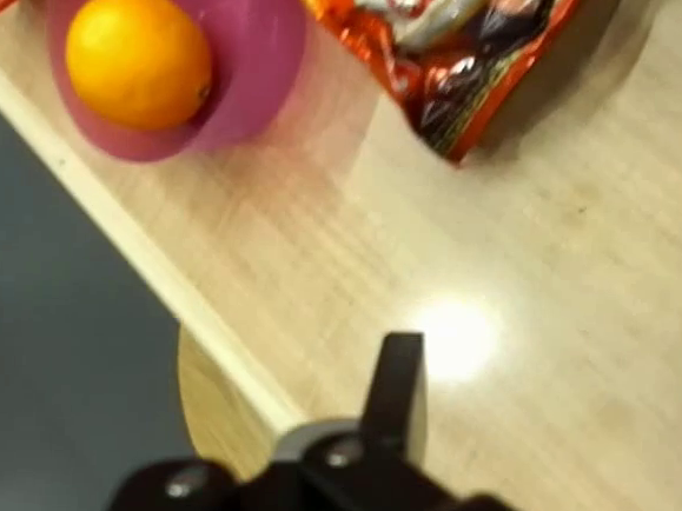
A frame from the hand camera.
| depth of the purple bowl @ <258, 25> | 35.2cm |
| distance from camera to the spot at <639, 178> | 28.6cm |
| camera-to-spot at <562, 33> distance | 30.3cm |
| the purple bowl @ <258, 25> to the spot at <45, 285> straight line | 181.0cm |
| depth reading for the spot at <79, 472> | 202.9cm |
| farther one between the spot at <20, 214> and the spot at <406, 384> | the spot at <20, 214> |
